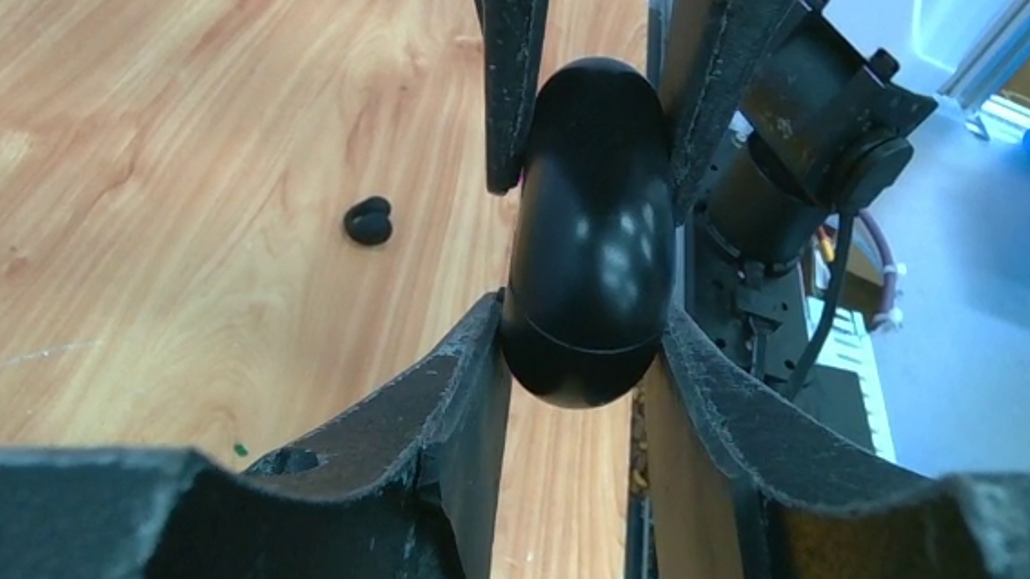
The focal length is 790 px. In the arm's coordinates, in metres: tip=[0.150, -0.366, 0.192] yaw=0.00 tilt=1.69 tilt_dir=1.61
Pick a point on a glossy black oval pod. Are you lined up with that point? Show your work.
Glossy black oval pod: at (587, 211)
Spot straight below the gripper: (579, 310)
Gap right in the picture ≈ -0.011 m
Gap up in the picture ≈ -0.012 m (measured in the arm's xy plane; from this camera angle, the point appears above the landing spot)
Picture right, in the arm's axes = (cos(yaw), sin(yaw)) = (cos(0.00), sin(0.00)) = (1.000, 0.000)
Picture up, in the arm's axes = (-sin(yaw), cos(yaw)) = (0.000, 1.000)
Move = gap right × picture right + gap up × picture up = -0.011 × (1.000, 0.000) + (-0.012) × (0.000, 1.000) = (-0.011, -0.012) m
Goal = tip + move = (0.150, -0.366) + (-0.011, -0.012) = (0.139, -0.378) m
Length of the move = √((-0.011)² + (-0.012)²) = 0.016 m
Lined up (within 0.02 m)? 0.016 < 0.02, so yes
